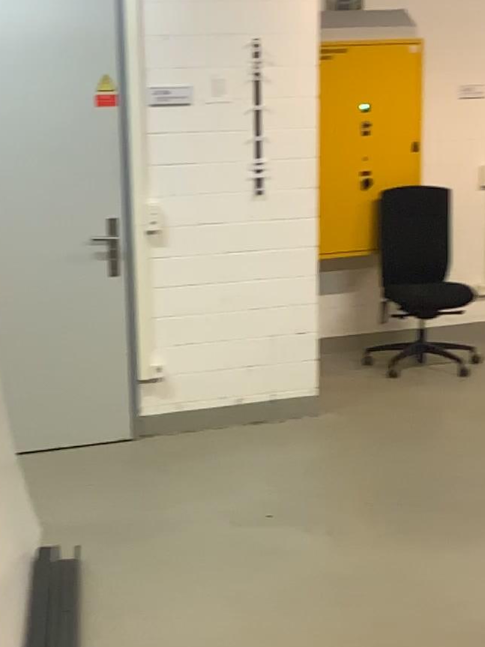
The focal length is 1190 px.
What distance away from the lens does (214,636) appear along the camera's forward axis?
3592 mm

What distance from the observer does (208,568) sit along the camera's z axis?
4.14 m

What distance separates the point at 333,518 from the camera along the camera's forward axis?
4.65 m

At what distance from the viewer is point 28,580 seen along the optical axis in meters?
3.93

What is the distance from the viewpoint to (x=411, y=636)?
357cm
